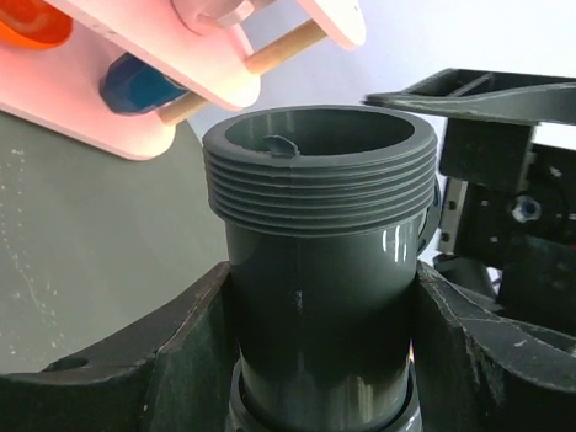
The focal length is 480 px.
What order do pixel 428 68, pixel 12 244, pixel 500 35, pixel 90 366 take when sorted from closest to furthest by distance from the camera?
pixel 90 366 < pixel 12 244 < pixel 500 35 < pixel 428 68

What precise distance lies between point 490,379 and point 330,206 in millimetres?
43

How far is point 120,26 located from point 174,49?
0.07m

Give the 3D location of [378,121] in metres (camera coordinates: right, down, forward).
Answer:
(0.024, -0.025, 0.128)

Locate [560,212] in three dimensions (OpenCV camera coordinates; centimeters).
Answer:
(14.0, -0.2, 23.7)

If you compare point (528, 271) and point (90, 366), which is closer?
point (90, 366)

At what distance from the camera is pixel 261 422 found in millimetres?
129

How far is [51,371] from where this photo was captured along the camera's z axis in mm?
73

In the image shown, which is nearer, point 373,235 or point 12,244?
point 373,235

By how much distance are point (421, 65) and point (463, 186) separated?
516 millimetres

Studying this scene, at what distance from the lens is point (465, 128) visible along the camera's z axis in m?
0.25

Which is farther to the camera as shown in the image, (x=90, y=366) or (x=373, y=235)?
(x=373, y=235)

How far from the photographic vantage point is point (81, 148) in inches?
25.14

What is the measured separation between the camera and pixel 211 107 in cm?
83.9

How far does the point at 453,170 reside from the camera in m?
0.26

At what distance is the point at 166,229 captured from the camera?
0.72m

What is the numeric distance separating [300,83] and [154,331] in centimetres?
75.6

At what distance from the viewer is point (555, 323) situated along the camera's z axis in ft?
0.76

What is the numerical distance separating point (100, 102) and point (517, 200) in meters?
0.57

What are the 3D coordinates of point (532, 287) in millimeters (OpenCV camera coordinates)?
(126, 37, 239)

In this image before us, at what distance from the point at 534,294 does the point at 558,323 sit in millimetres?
17

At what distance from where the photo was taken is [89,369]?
73 mm

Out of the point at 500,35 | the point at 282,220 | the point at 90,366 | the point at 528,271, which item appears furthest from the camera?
the point at 500,35
